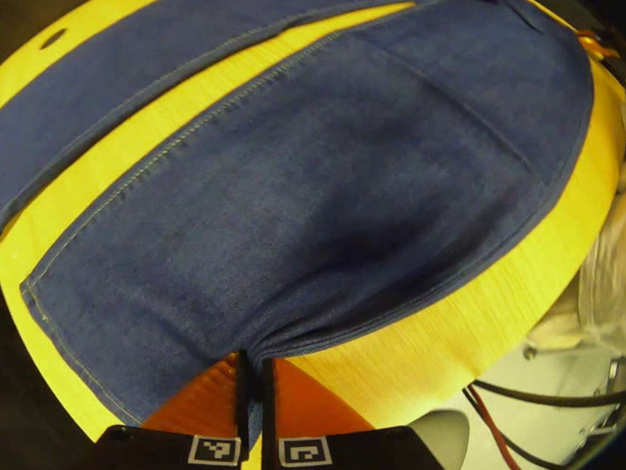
Given the point at x=298, y=403 and the point at x=347, y=199, the farther one from the lens is the point at x=347, y=199.
distance from the point at x=298, y=403 to the round yellow wooden table at x=464, y=328 is roughly 9.0 centimeters
The depth of the point at x=102, y=83 is 15.3 centimeters.
The camera sees the round yellow wooden table at x=464, y=328 at a depth of 12.7 centimeters.
In this image, the depth of the point at x=274, y=136 is roughly 14.2 centimeters.
